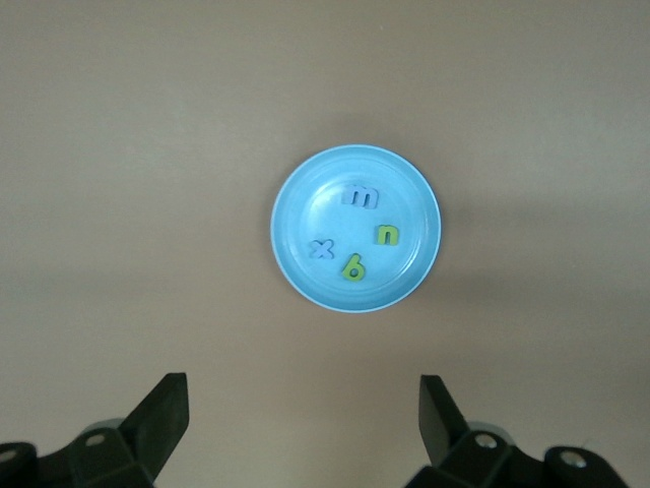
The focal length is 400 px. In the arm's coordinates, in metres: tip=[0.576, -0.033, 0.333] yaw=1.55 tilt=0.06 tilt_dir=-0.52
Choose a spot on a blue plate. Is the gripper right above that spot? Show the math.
Blue plate: pixel (355, 221)
Going straight down, the gripper lands at: (327, 261)
Offset right in the picture ≈ 0.037 m
Offset up in the picture ≈ 0.050 m
Picture right, in the arm's axes = (cos(yaw), sin(yaw)) = (cos(1.55), sin(1.55)) = (0.021, 1.000)
Picture up, in the arm's axes = (-sin(yaw), cos(yaw)) = (-1.000, 0.021)
Move = offset right × picture right + offset up × picture up = 0.037 × (0.021, 1.000) + 0.050 × (-1.000, 0.021) = (-0.049, 0.038) m
Target = tip + move = (0.576, -0.033) + (-0.049, 0.038) = (0.527, 0.005) m
Length of the move = √((-0.049)² + 0.038²) = 0.062 m
Lined up (within 0.02 m)? 0.062 ≥ 0.02, so no
